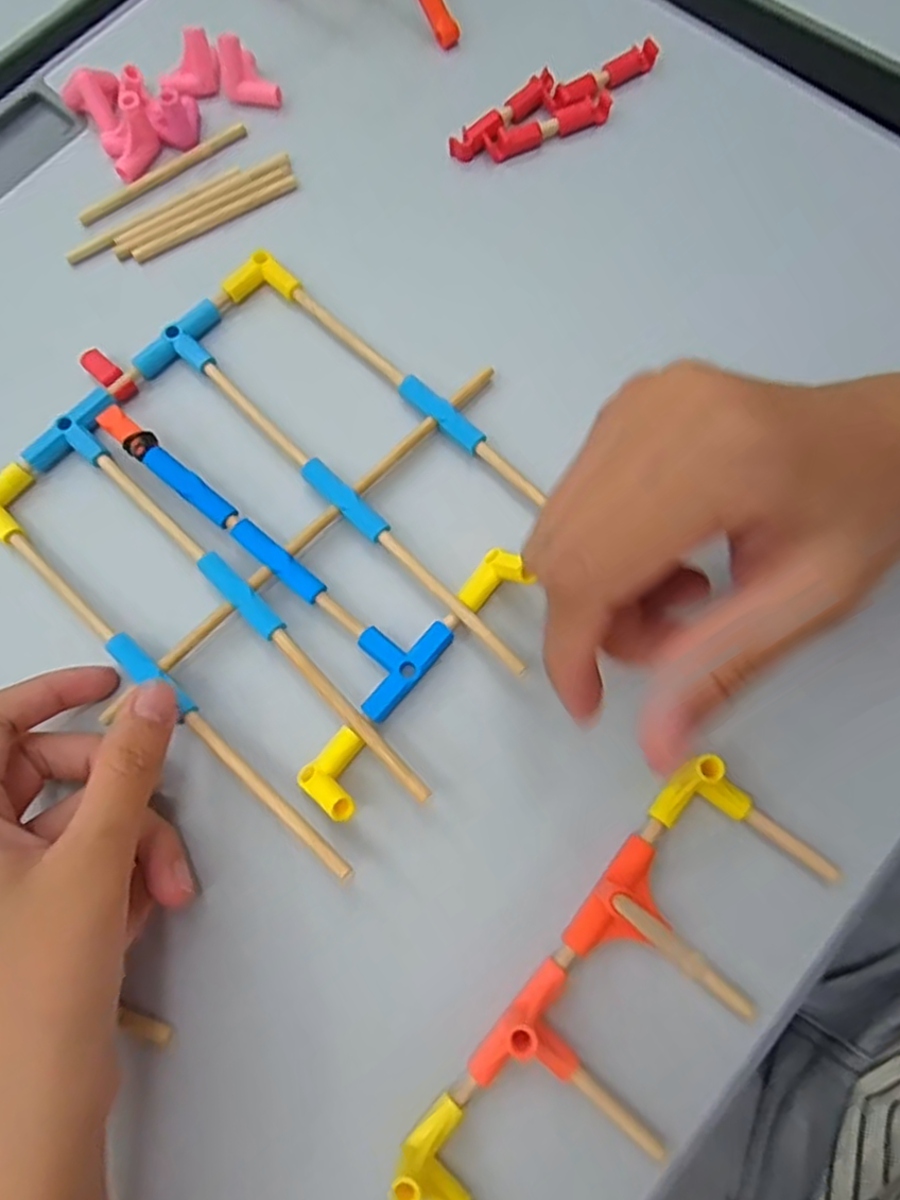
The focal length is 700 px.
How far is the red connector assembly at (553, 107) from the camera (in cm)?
31.6
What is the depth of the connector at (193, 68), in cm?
32.0
